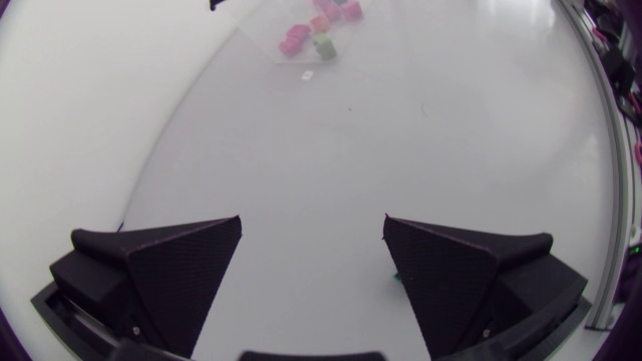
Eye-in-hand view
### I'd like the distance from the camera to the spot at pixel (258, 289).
9.2 inches

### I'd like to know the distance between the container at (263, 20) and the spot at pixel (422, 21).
10.3 inches

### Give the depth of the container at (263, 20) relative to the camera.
11.0 inches

